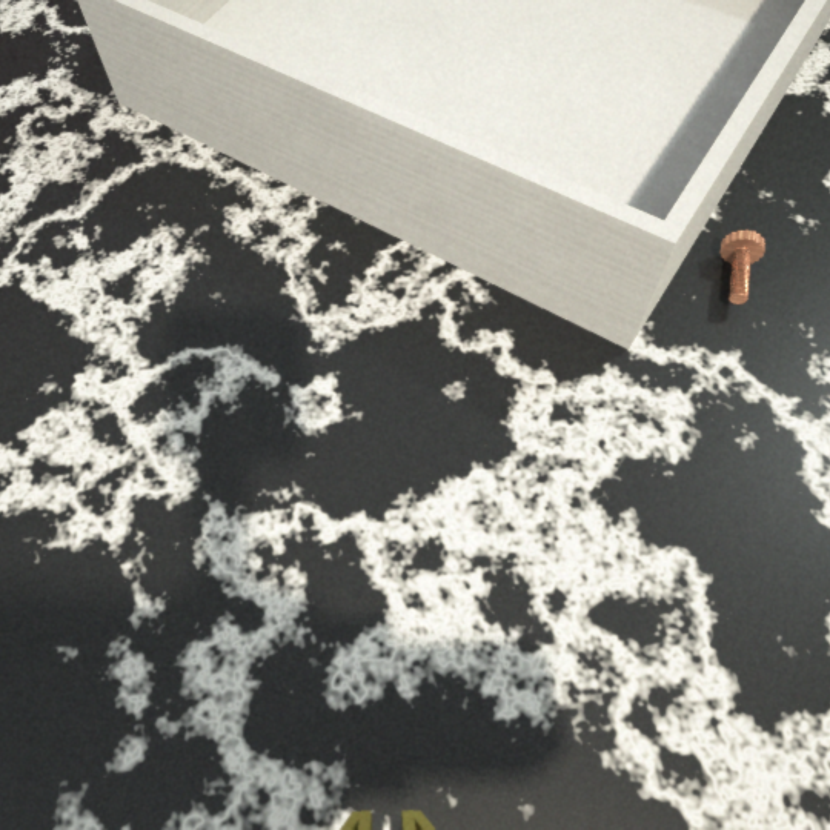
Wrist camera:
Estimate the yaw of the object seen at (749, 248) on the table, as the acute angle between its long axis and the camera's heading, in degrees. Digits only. 14
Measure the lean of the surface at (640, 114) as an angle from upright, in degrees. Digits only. 90
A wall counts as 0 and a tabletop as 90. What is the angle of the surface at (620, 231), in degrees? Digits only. 0
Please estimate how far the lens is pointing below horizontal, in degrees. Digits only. 62
